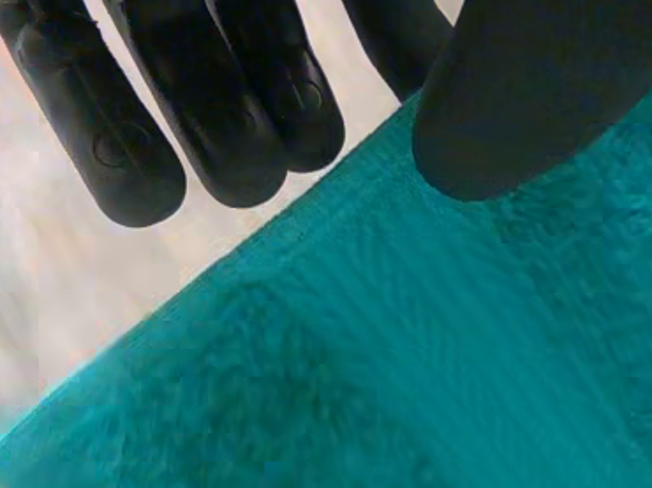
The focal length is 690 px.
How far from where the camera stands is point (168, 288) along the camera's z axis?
0.605 meters

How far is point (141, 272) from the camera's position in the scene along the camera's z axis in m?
0.607

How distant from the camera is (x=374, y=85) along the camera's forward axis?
24.29 inches

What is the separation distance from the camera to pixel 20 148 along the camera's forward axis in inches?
23.92

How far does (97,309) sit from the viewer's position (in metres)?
0.606

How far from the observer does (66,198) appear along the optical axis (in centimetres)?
60.7

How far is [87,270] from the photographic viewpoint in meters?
0.606
